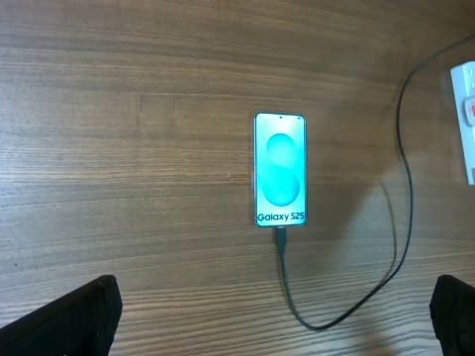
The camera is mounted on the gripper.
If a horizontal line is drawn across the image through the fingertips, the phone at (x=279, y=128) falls above it.
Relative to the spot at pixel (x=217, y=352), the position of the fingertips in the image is higher.
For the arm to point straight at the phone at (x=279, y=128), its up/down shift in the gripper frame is 5.3 centimetres down.
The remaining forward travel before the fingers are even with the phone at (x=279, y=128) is 33.4 centimetres.
